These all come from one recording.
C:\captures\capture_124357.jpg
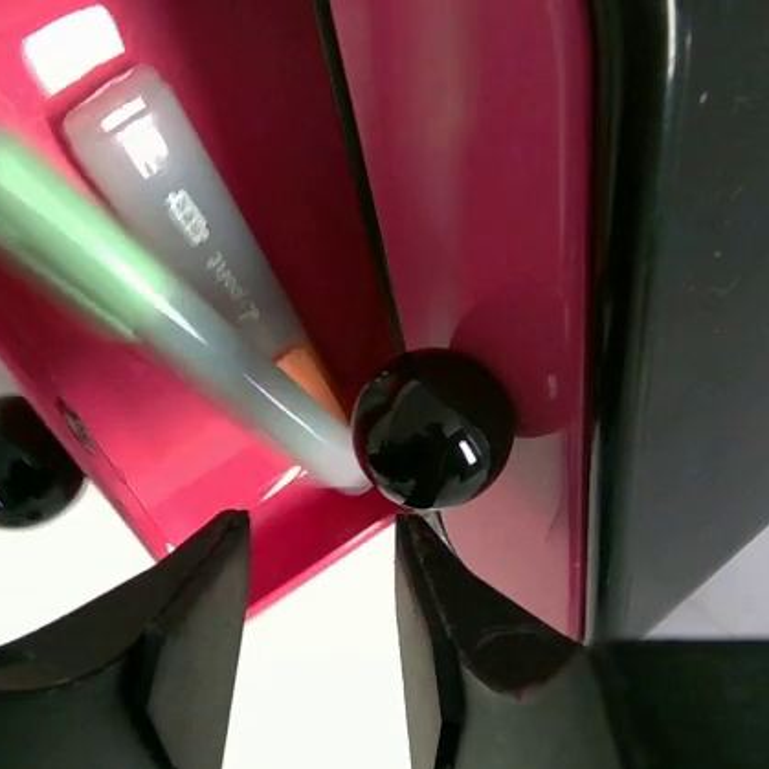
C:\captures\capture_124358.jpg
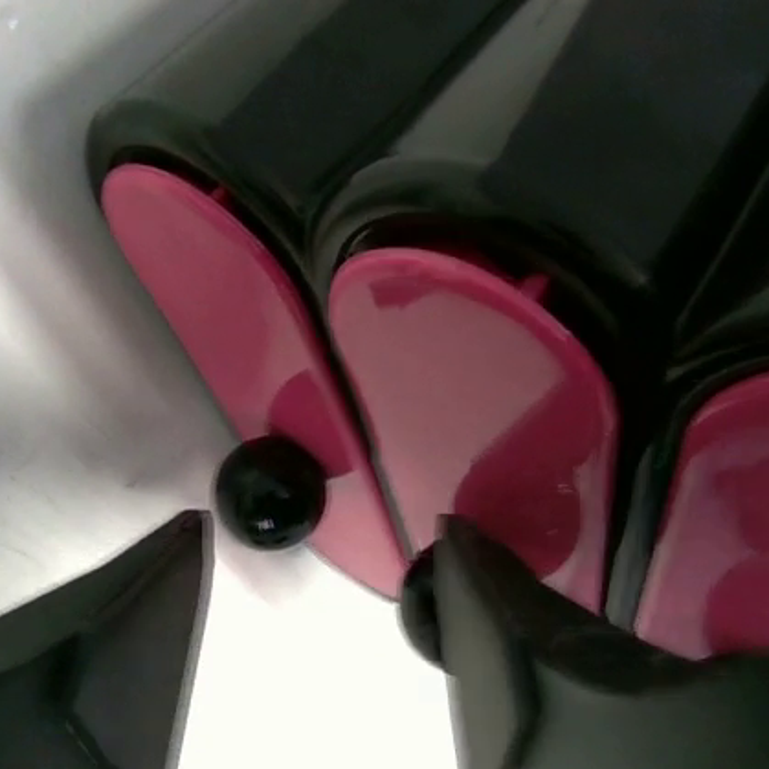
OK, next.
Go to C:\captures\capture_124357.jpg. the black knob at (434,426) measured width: 3.0 cm
